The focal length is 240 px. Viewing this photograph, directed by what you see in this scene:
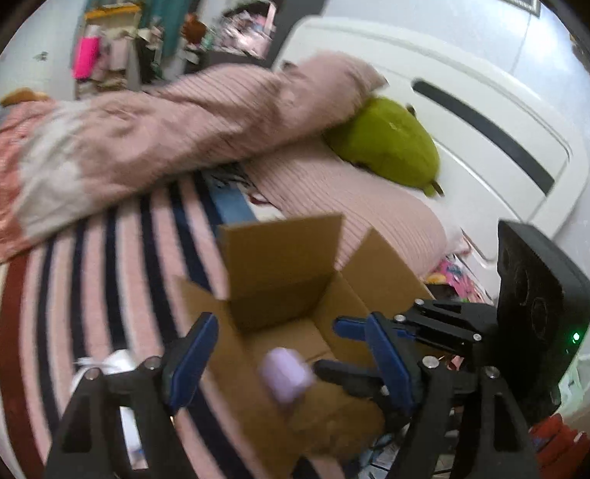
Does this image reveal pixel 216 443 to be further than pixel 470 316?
Yes

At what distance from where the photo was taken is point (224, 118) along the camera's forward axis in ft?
1.264

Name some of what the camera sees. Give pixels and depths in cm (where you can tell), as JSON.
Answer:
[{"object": "open brown cardboard box", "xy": [289, 284], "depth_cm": 24.4}, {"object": "lilac cylinder", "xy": [287, 378]}]

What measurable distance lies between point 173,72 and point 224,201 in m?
2.489

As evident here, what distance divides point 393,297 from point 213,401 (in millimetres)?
230

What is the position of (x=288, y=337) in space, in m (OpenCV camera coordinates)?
(-0.009, 0.133, 0.299)

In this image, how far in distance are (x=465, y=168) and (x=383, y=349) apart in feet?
2.170

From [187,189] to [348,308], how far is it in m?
0.408

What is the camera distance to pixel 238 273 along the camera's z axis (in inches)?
7.86

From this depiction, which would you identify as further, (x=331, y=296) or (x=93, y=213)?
(x=93, y=213)

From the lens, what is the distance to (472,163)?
0.495m

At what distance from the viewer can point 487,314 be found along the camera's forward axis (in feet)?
0.433

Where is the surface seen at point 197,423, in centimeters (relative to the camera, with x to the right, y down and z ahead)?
(-10.9, 20.3, 18.6)

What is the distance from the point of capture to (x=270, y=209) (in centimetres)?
49.2

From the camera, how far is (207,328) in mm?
99

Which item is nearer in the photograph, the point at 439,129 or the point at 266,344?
the point at 266,344

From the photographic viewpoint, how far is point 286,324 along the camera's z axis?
31.2 cm

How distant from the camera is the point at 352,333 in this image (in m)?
0.162
